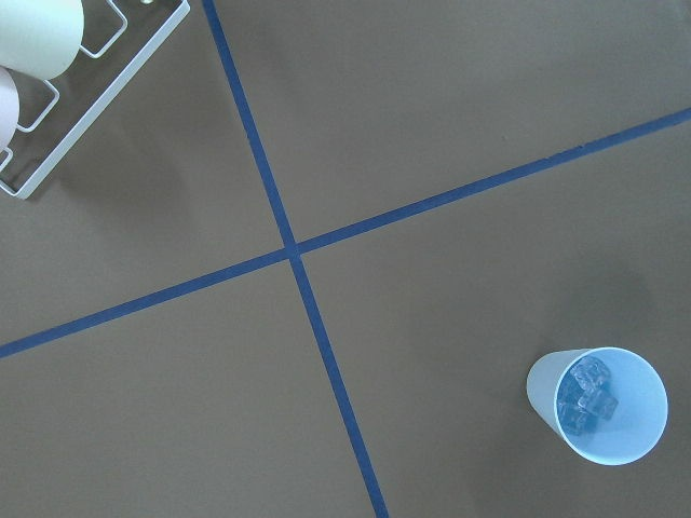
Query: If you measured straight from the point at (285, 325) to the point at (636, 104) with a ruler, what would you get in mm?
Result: 360 mm
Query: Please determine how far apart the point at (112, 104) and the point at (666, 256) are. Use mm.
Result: 495 mm
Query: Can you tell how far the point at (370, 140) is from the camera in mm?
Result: 437 mm
